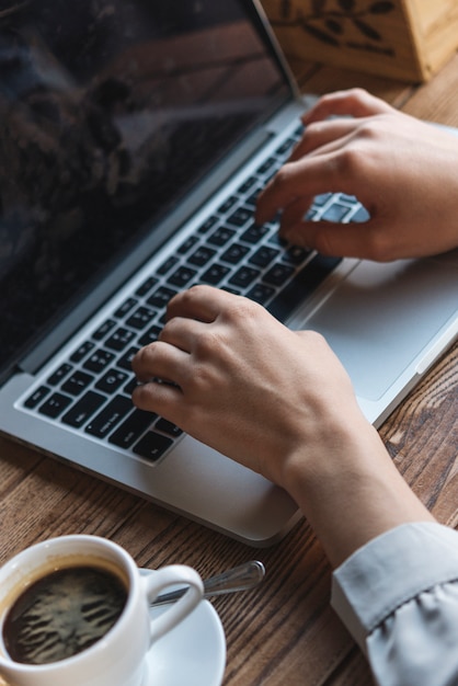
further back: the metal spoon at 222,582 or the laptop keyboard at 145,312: laptop keyboard
